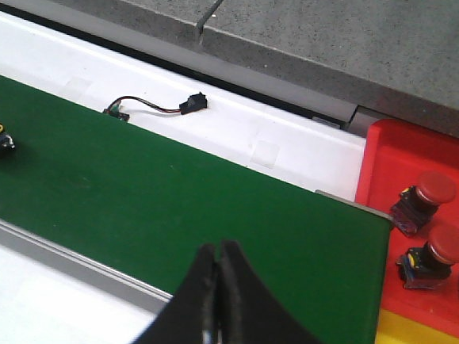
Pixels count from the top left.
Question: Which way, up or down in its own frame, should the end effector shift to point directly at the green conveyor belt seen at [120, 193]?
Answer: Move down.

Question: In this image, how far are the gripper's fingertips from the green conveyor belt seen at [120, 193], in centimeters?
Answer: My estimate: 26.6 centimeters.

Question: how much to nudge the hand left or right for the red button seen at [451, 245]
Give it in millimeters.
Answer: That's 206 millimeters to the right.

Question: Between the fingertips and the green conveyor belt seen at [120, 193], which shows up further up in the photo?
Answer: In the photo, the green conveyor belt seen at [120, 193] appears further up.

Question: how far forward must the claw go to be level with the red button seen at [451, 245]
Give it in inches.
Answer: 8.2 inches forward.

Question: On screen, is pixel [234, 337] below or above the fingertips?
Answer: In the 2D image, pixel [234, 337] is below the fingertips.

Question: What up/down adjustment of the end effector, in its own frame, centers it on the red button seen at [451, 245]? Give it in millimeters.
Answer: It's 118 millimeters down.

